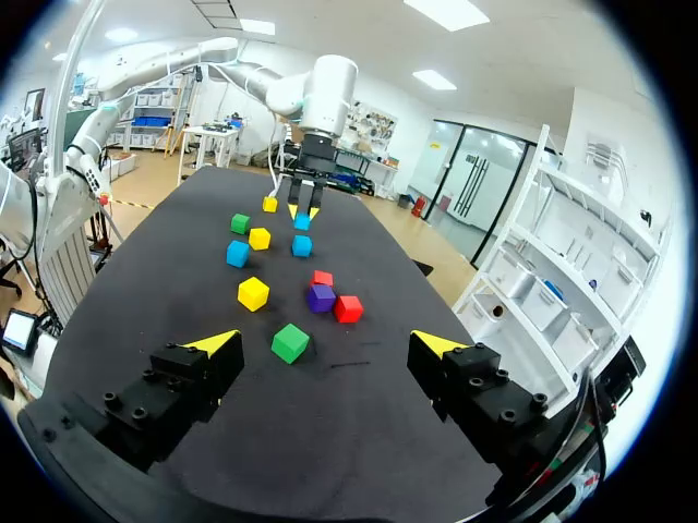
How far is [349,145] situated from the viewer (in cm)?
454.6

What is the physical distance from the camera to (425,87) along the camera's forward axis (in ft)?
11.101

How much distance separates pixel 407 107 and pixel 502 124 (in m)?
2.220

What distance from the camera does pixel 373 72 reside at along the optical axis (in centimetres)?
359.5

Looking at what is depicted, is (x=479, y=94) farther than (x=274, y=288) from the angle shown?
Yes

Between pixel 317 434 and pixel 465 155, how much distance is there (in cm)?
474.2

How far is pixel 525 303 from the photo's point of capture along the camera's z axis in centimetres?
103.5

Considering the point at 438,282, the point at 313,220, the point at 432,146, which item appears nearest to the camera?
the point at 313,220

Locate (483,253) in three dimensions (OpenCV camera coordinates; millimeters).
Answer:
(2385, -4, 3114)

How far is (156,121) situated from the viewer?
113.50 inches

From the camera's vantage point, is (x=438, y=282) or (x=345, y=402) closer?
(x=345, y=402)

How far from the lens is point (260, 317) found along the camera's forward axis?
0.956ft

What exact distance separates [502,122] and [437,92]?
1398mm

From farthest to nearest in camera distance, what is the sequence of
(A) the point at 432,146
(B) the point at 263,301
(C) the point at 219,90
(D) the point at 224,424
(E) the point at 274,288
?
(A) the point at 432,146, (C) the point at 219,90, (E) the point at 274,288, (B) the point at 263,301, (D) the point at 224,424

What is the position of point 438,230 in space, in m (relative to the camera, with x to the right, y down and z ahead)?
(2.077, -0.458, 4.210)

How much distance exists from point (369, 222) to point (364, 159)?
4283 mm

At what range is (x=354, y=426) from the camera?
19.7 cm

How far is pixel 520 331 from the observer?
4.381 ft

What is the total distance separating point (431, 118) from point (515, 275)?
4.806 meters

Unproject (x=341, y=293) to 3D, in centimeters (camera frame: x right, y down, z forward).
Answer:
(1.4, 7.0, 39.9)

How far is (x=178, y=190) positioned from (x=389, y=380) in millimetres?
666

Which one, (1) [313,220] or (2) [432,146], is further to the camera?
(2) [432,146]

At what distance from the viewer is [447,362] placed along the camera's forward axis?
0.070 meters
